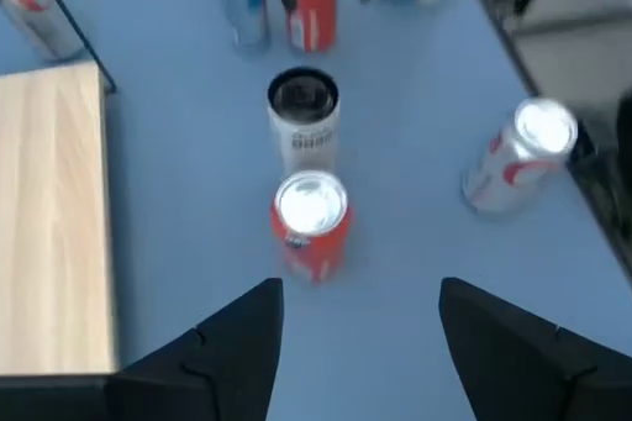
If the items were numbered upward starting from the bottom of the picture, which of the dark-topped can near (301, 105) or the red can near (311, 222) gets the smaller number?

the red can

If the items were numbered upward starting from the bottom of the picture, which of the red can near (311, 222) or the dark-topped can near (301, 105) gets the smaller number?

the red can

